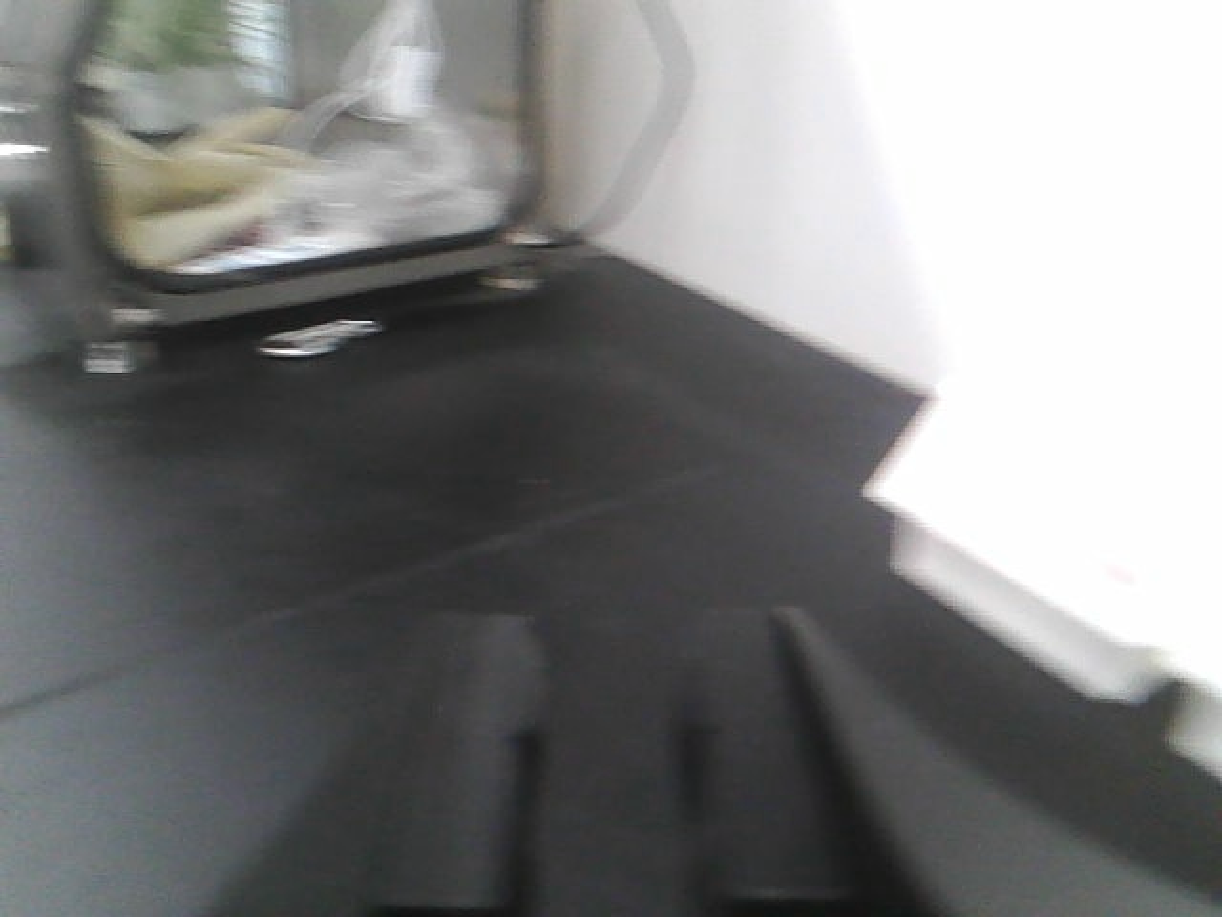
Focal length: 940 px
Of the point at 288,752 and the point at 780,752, the point at 288,752 is lower.
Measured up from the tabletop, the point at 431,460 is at 0 centimetres.
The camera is 32 centimetres above the tabletop.
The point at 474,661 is 26 centimetres above the tabletop.
